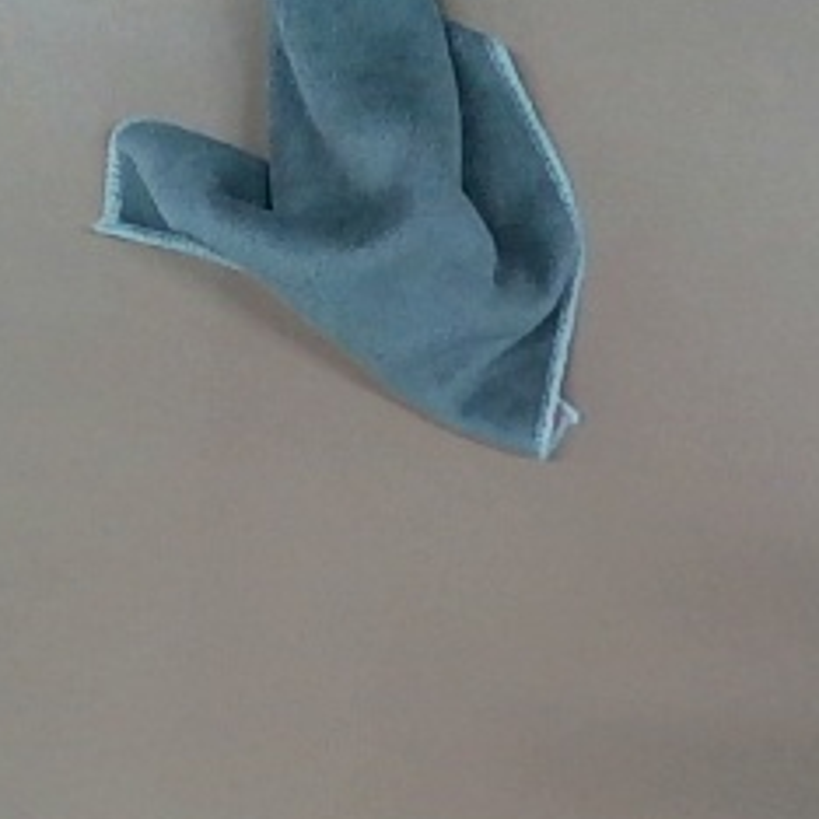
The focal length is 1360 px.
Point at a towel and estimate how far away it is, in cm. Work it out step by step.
Pixel: (411, 222)
Endpoints: (315, 327), (481, 35)
Apparent size = √((481 - 315)² + (327 - 35)²) = 336 px
Actual size ≈ 13.4 cm
Depth = focal length × actual size / apparent size = 1360 × 13.4 / 336 = 54.2 cm
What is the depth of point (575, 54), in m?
0.543
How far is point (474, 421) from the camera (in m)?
0.572
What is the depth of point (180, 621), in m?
0.601
